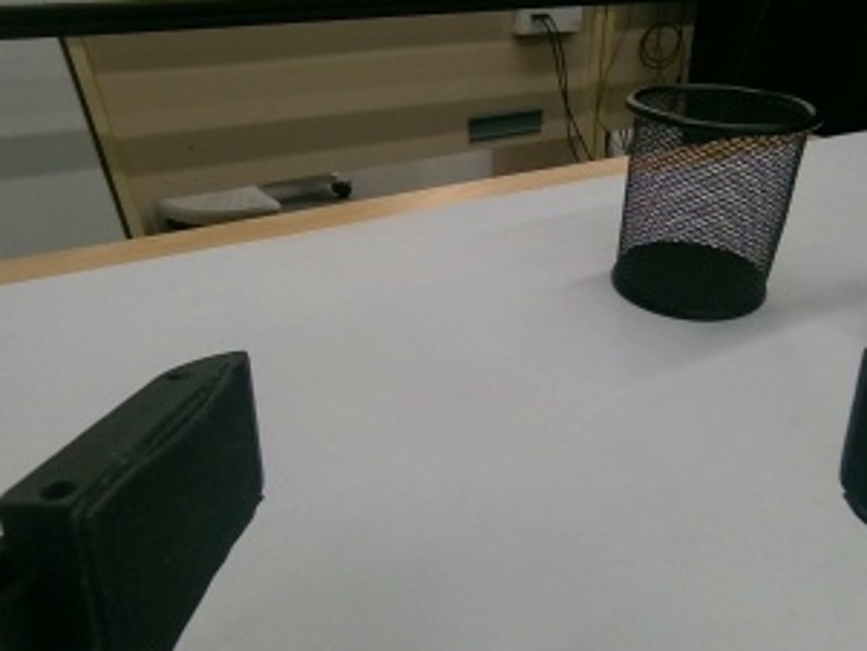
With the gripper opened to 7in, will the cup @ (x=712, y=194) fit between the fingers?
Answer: Yep.
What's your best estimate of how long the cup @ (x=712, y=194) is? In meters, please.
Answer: 0.126m.
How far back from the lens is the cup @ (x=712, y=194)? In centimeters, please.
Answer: 28.1cm.
